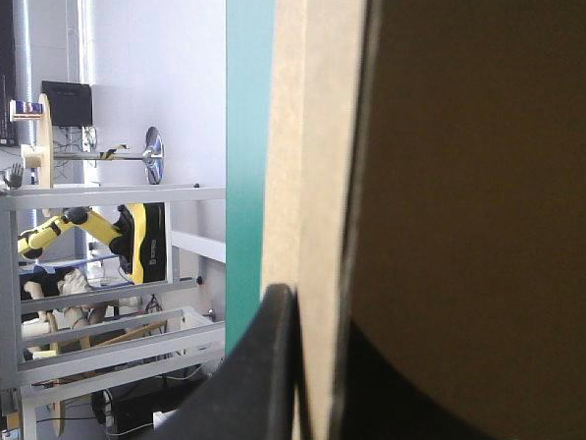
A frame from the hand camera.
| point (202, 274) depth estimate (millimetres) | 3671 |
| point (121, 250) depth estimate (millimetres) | 3979 |
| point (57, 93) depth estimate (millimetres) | 4747 |
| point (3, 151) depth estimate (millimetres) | 4361 |
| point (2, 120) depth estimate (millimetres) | 4429 |
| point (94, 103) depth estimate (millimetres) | 5130 |
